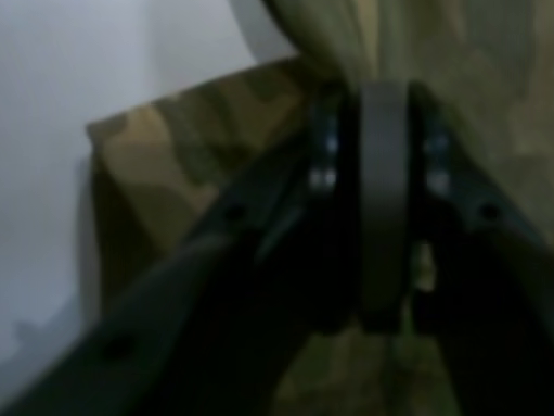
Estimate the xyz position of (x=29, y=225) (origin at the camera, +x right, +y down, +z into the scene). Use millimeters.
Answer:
(-59, 4, 156)

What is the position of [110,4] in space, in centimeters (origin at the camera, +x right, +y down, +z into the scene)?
(-3.7, -4.6, 13.8)

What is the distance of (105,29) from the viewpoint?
140 millimetres

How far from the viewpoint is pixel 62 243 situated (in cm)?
15.6

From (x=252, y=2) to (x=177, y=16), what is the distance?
18mm

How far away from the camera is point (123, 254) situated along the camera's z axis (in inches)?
5.97

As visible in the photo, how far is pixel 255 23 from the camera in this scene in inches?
5.05

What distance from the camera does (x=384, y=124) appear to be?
0.098 metres

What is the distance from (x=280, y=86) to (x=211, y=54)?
1.8 cm

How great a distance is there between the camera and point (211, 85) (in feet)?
0.442

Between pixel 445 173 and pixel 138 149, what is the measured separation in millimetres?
79

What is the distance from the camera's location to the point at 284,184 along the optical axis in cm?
9.3

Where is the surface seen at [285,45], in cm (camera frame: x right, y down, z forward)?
(0.2, -3.5, 12.6)

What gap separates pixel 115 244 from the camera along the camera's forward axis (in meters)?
0.152

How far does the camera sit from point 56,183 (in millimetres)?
152
